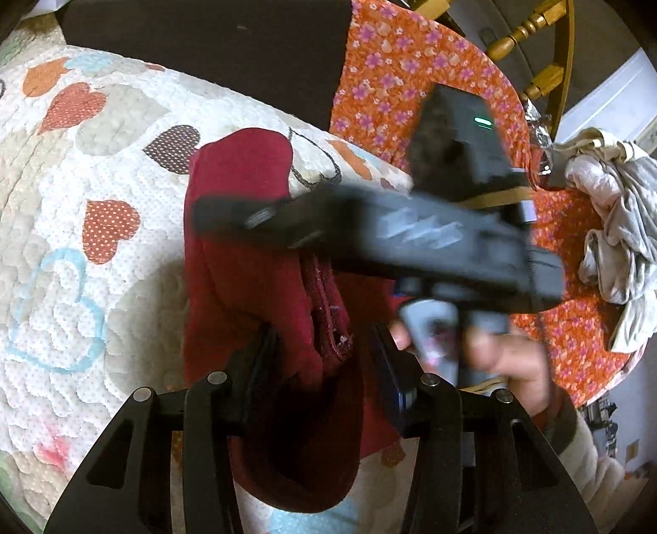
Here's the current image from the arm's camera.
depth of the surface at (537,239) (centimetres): 59.0
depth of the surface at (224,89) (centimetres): 31.9
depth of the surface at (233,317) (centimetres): 12.4
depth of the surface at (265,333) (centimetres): 9.9
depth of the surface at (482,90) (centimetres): 39.3
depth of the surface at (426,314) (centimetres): 12.5
